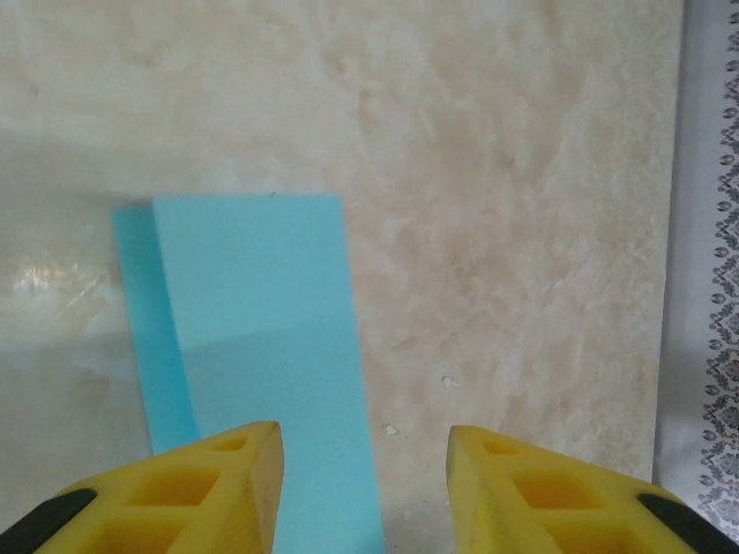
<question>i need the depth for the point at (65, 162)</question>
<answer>~13.9 centimetres</answer>
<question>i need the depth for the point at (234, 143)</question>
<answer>~17.6 centimetres</answer>
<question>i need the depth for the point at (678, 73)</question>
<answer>~56.5 centimetres</answer>
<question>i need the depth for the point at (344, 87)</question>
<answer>~21.0 centimetres</answer>
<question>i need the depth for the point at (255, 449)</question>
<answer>~7.8 centimetres</answer>
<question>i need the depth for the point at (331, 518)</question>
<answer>~21.5 centimetres</answer>
